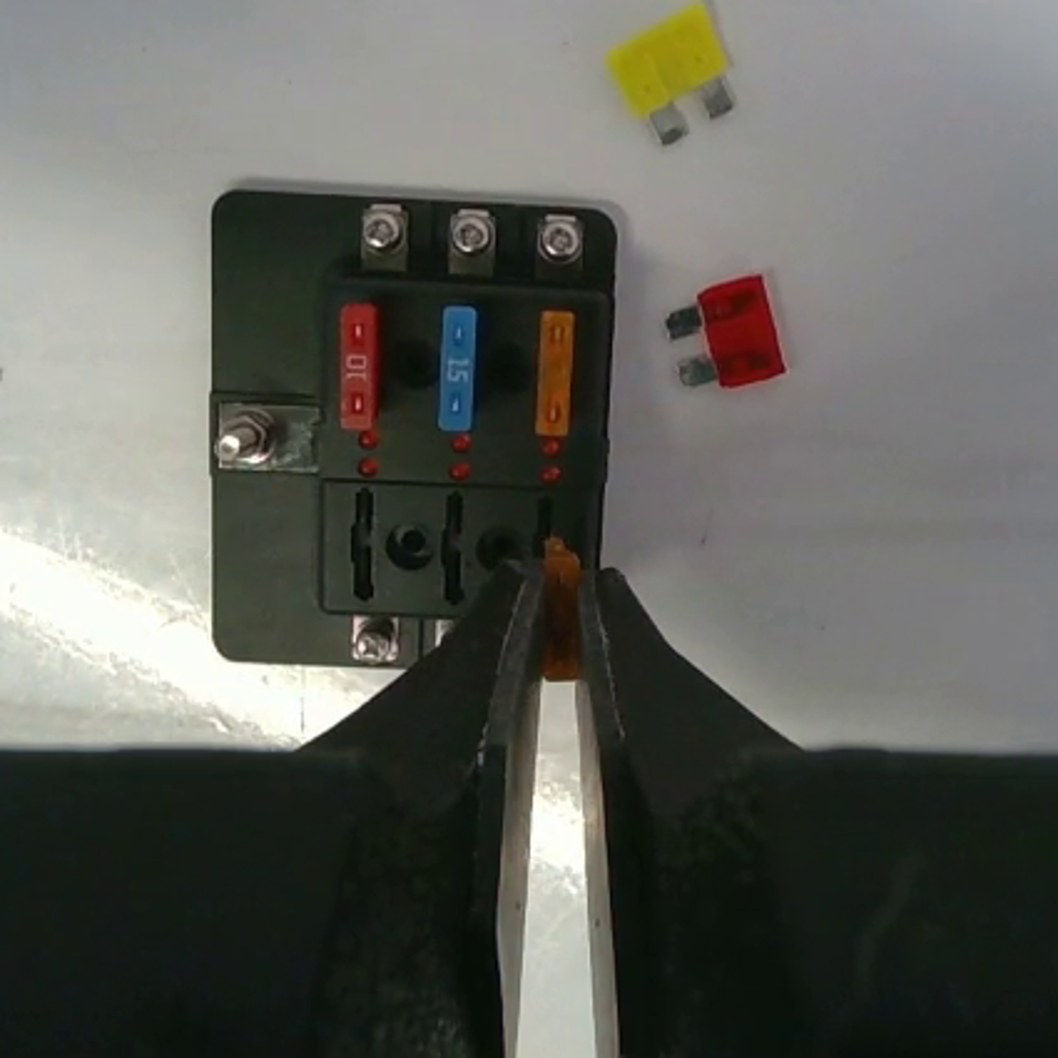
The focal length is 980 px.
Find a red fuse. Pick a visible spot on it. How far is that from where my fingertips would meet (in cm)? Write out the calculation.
Where the fingertips would meet: at (540, 588), depth ≈ 14.9 cm
Red fuse: at (733, 314), depth ≈ 17.8 cm
Forward = object depth - fingertip depth = 17.8 - 14.9 = 2.9 cm
Right of the fingertips ≈ 3.4 cm
Down from the fingertips ≈ -4.6 cm
Total distance = sqrt(forward^2 + right^2 + down^2) = sqrt(2.9^2 + 3.4^2 + (-4.6)^2) = 6.4 cm
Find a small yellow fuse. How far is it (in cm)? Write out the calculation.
Position in the image: (678, 58)
Edge pixels: (628, 104), (723, 49)
Size in the image = sqrt((723 - 628)^2 + (104 - 49)^2) = 110 px
True size ≈ 1.9 cm
Depth = focal length * true size / size in the image = 980 * 1.9 / 110 = 16.9 cm
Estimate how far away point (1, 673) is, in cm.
18.5
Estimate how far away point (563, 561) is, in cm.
14.6
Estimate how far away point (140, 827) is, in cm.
3.2
